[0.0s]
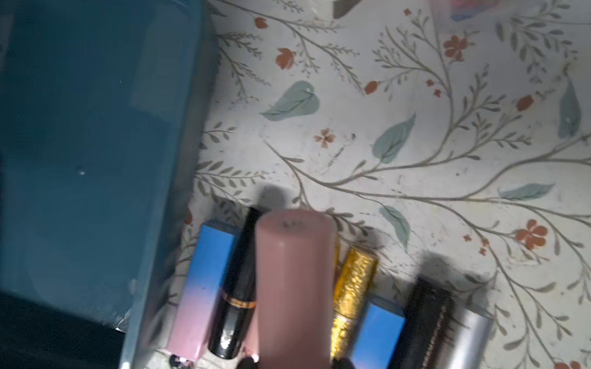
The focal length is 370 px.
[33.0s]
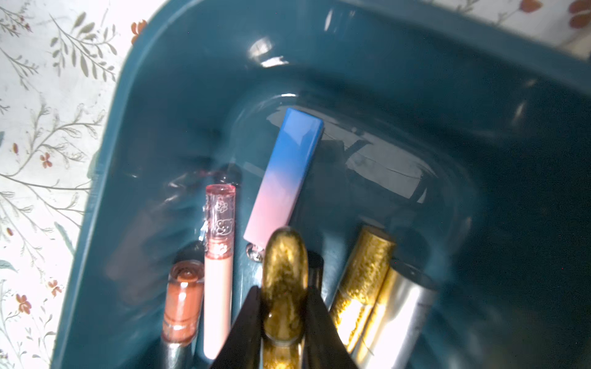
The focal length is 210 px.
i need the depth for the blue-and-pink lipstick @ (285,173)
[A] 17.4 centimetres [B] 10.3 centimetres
[B] 10.3 centimetres
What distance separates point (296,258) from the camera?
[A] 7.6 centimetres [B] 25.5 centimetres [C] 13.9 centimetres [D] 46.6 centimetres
[A] 7.6 centimetres
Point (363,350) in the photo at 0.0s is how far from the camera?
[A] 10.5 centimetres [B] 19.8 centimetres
[B] 19.8 centimetres
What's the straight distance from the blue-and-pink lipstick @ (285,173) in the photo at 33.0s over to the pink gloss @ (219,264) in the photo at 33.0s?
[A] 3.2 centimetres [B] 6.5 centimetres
[B] 6.5 centimetres
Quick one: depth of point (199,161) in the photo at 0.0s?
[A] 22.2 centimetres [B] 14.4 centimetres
[A] 22.2 centimetres
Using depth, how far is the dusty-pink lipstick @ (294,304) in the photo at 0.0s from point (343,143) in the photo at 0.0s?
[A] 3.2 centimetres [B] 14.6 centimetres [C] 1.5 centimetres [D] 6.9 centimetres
[B] 14.6 centimetres
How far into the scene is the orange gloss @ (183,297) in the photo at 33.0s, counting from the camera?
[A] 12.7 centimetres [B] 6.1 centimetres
[A] 12.7 centimetres
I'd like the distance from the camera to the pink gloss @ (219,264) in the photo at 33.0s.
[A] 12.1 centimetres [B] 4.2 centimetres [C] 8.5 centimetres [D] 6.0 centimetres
[A] 12.1 centimetres
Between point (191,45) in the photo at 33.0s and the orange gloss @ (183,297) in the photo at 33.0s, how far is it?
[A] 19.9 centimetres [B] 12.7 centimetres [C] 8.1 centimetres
[B] 12.7 centimetres
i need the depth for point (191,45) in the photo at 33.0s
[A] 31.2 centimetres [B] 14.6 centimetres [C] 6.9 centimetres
[C] 6.9 centimetres
